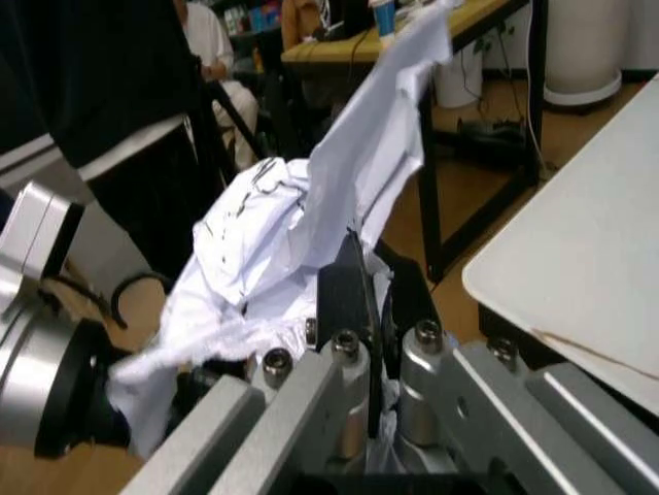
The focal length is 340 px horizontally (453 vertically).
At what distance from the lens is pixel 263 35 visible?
232.2 cm

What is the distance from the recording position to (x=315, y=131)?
2050 mm

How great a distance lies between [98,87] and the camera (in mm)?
673

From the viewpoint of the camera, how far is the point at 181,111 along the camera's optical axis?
2.392 feet

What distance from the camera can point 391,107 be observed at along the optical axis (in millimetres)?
139

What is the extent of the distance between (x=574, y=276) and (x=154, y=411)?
341 millimetres

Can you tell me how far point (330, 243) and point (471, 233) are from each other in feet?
4.979

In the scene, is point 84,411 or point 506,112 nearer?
point 84,411

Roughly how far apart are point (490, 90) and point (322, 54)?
173.7 centimetres

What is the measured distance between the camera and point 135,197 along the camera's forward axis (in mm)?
723

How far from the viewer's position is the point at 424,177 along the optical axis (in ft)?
4.102

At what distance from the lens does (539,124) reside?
1.567m

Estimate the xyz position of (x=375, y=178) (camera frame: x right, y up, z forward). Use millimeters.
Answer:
(21, 23, 143)

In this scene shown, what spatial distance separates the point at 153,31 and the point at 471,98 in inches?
93.20

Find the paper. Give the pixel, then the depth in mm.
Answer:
(299,228), 156 mm

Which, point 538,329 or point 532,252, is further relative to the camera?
point 532,252

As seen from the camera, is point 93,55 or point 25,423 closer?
point 25,423

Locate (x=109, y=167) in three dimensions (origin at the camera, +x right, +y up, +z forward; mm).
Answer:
(-451, 128, 686)
